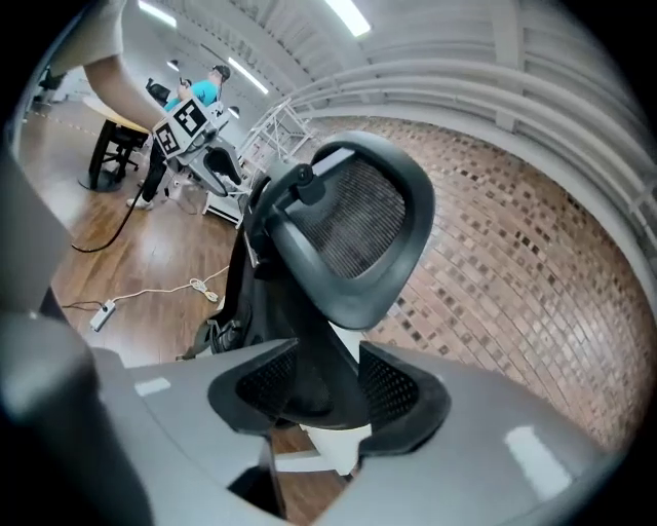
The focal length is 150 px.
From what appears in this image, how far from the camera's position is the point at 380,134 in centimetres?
122.4

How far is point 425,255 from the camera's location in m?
0.780

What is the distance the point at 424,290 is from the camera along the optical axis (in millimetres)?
735

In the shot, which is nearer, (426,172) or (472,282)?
(472,282)

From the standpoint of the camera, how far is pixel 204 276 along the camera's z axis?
1.197 metres

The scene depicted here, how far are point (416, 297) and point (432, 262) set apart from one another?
0.209m

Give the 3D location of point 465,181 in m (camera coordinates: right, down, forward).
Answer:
(0.851, -0.518, 0.726)

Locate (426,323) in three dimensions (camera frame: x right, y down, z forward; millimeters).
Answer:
(485, 304, 684)

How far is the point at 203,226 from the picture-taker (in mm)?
1668

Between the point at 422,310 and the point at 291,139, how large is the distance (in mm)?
3141

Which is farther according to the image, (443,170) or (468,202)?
(443,170)

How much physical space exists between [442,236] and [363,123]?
1.623 m

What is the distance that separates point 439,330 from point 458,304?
0.514ft

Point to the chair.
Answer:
(349, 222)

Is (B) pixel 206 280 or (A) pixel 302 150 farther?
(A) pixel 302 150

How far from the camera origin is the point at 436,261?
0.735 metres

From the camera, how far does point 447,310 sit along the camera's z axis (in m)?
0.647

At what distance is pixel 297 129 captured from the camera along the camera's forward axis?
6.542 ft
